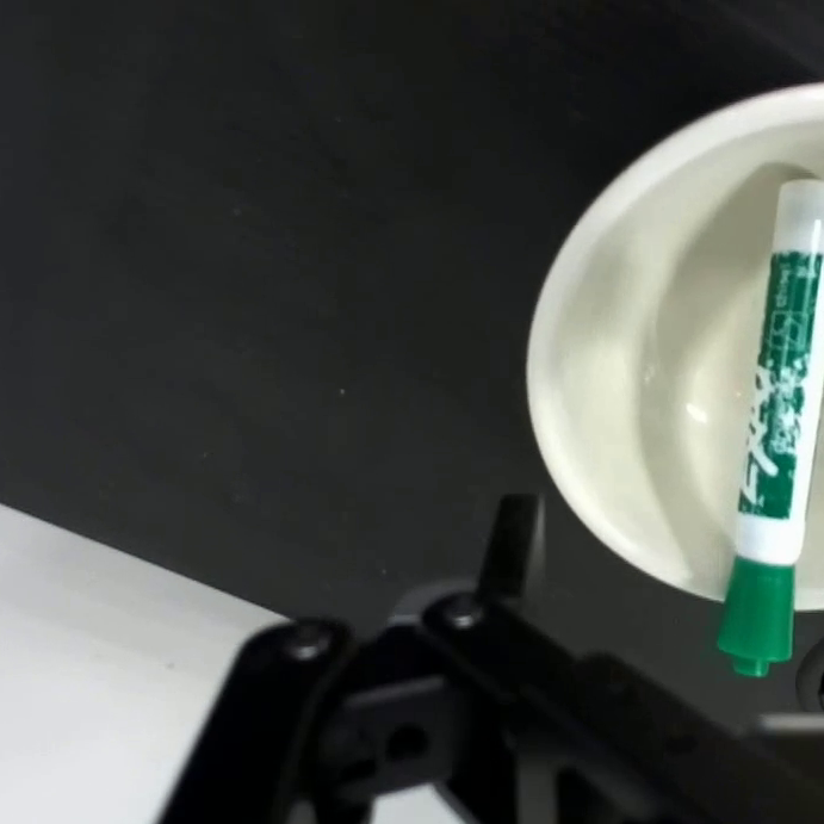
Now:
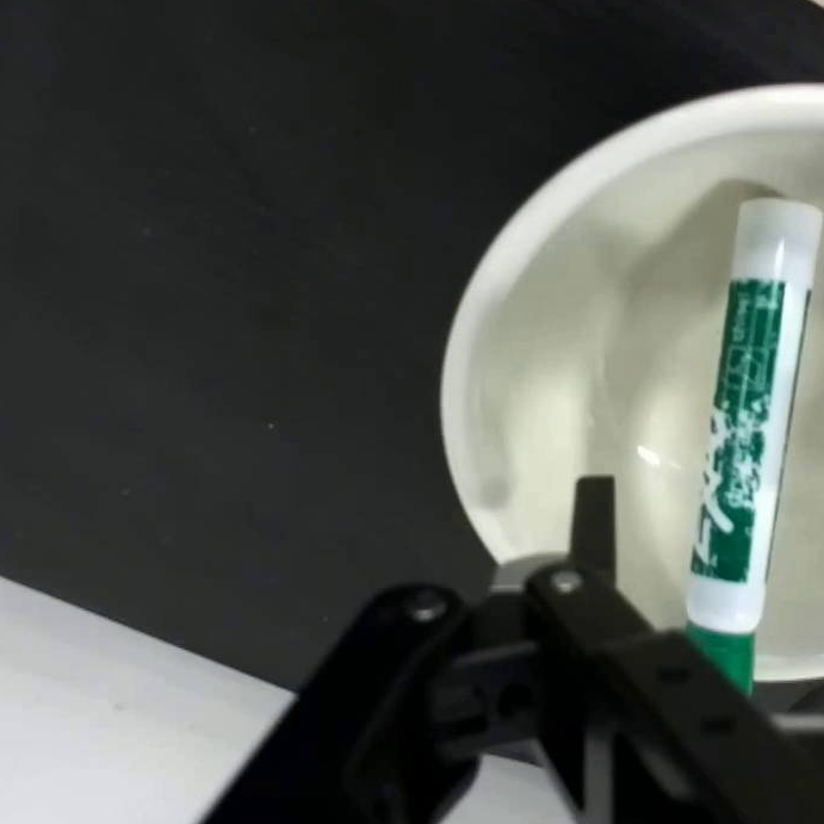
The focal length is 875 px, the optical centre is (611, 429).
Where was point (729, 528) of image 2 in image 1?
[774, 472]
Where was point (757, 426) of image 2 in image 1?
[799, 381]
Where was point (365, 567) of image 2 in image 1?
[425, 520]
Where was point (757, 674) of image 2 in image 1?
[797, 603]
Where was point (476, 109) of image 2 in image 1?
[544, 100]
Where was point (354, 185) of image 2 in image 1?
[431, 169]
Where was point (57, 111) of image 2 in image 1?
[164, 103]
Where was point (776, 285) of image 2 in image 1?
[814, 257]
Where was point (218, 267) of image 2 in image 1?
[304, 245]
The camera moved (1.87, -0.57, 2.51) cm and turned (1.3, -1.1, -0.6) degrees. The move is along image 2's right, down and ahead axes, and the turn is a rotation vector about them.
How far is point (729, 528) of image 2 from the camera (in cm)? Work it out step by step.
Same point in image 1: (774, 472)
Lens distortion: small
Corrected for the turn = (774, 472) rotated by (-1.3, 1.1, 0.6) degrees = (791, 494)
Shift in x = 791 - 729 = 62 px
Pixels from centre = 791 - 611 = 180 px
Depth = (focal length × move right - pixels from centre × move ahead) / shift = (875 × 1.87 - 180 × 2.51) / 62 = (1636.25 - 451.8) / 62 = 1184.45 / 62 = 19.1 cm
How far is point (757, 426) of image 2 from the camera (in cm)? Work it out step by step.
Same point in image 1: (799, 381)
Lens distortion: small
Corrected for the turn = (799, 381) rotated by (-1.3, 1.1, 0.6) degrees = (817, 403)
Shift in x = 817 - 757 = 60 px
Pixels from centre = 817 - 611 = 206 px
Depth = (focal length × move right - pixels from centre × move ahead) / shift = (875 × 1.87 - 206 × 2.51) / 60 = (1636.25 - 517.06) / 60 = 1119.19 / 60 = 18.7 cm
